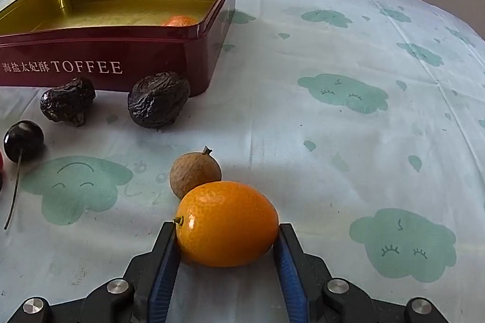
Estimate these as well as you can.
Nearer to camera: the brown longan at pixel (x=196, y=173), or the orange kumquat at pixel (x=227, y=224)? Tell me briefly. The orange kumquat is in front.
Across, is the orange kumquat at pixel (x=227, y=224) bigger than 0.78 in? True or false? true
